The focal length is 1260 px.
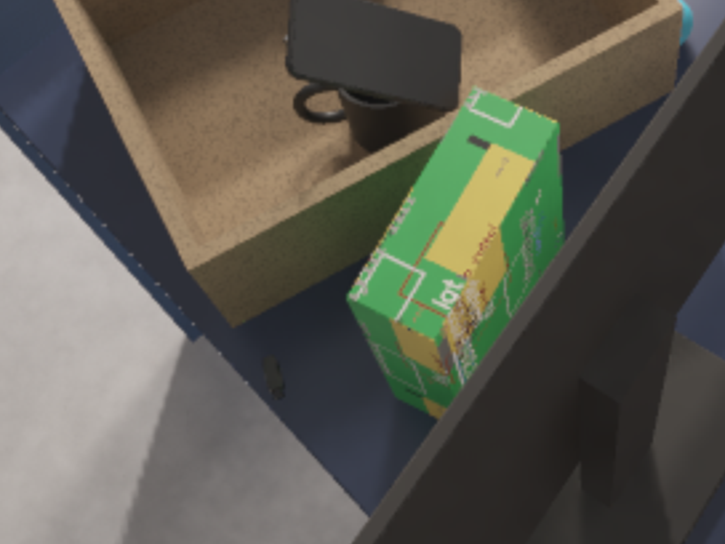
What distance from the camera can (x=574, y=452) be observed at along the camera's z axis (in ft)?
2.549

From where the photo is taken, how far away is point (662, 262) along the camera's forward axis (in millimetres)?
680

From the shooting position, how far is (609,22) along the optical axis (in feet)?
3.366

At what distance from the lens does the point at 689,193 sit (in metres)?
0.636

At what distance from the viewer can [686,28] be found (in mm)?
984

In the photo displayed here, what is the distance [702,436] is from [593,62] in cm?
27.9

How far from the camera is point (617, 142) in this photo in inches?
39.01

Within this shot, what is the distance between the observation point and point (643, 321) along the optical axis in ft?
2.112

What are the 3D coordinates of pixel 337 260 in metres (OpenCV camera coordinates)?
(-0.019, -0.009, 0.971)

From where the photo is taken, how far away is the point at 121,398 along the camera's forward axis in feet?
6.363

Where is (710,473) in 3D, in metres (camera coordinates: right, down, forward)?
(0.244, 0.142, 0.875)

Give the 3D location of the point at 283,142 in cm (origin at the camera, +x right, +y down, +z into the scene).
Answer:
(-6.4, -10.6, 103.6)

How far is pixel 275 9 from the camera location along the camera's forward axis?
1.086 meters
